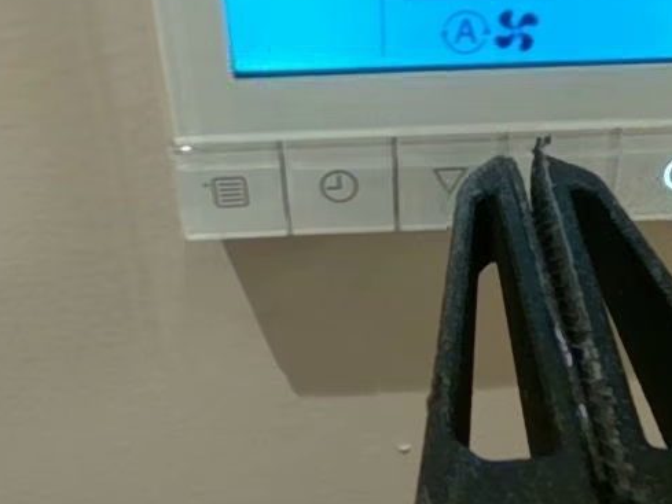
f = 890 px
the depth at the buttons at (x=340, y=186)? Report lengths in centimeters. ~12.9 cm
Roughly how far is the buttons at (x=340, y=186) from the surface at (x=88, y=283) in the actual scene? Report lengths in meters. ~0.055 m
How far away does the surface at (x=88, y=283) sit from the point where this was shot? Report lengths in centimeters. ~15.8 cm
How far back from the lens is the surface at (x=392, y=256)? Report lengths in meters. ~0.154 m
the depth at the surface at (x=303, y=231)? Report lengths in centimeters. ~13.2 cm
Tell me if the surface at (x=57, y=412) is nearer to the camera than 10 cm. No
